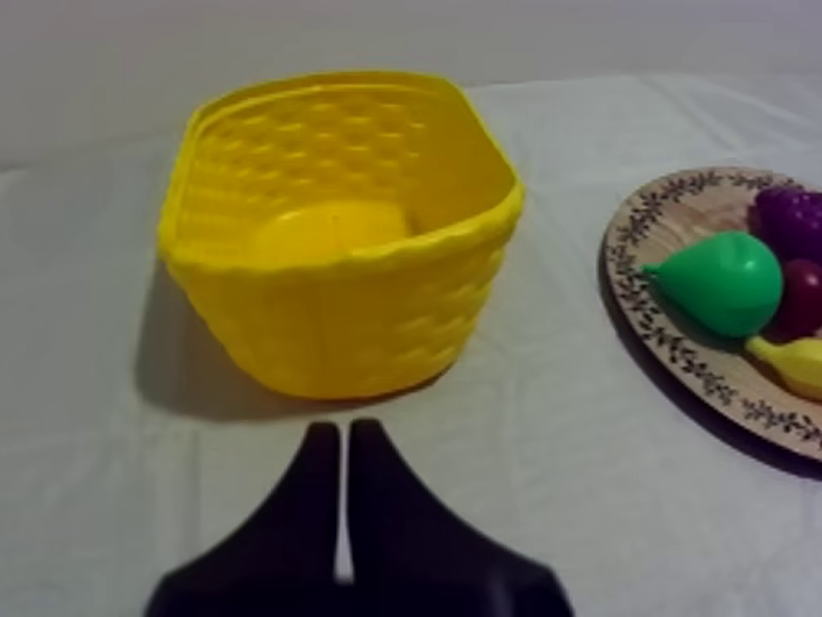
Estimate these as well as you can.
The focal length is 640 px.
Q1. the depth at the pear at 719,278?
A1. 332 millimeters

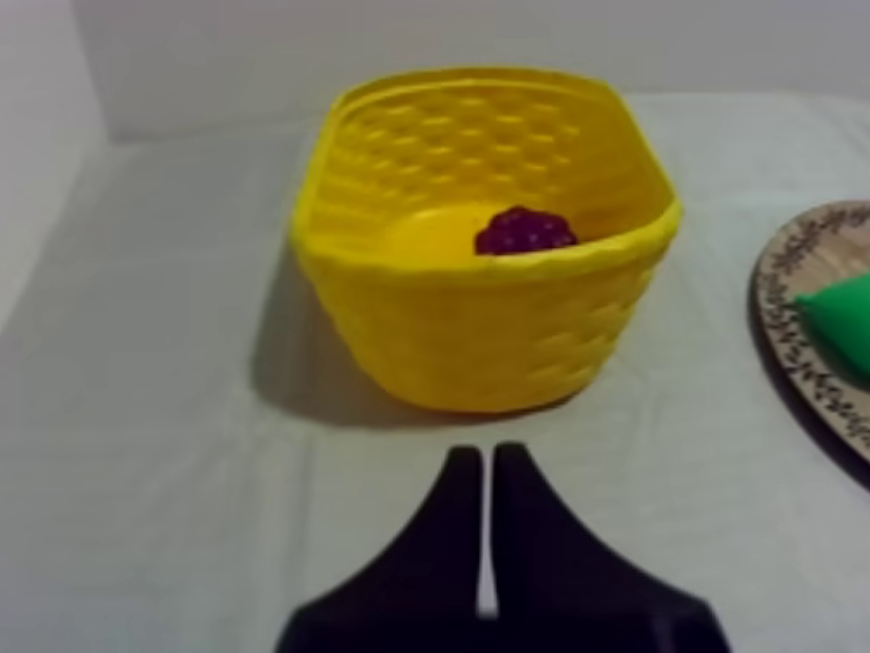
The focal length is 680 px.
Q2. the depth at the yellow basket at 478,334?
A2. 309 millimeters

